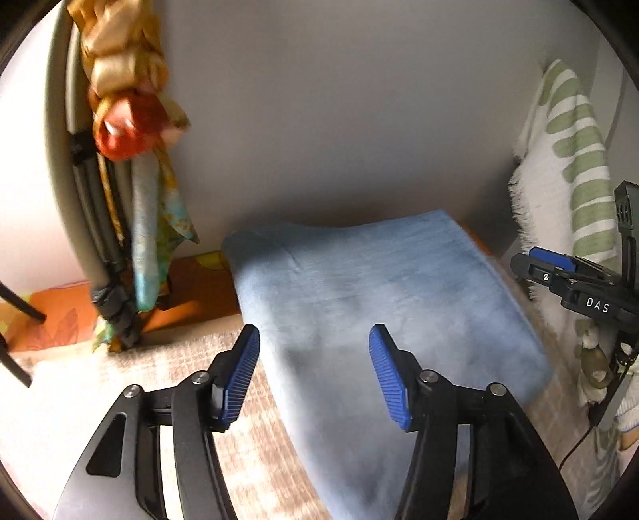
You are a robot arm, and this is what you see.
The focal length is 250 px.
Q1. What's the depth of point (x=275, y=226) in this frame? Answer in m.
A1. 0.229 meters

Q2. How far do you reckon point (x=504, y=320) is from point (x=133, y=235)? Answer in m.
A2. 0.296 meters

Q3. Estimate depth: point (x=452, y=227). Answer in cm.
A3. 24.9 centimeters

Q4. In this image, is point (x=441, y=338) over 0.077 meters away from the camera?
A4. yes

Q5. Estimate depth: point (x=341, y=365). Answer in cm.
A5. 15.1 centimeters

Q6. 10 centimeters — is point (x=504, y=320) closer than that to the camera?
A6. no

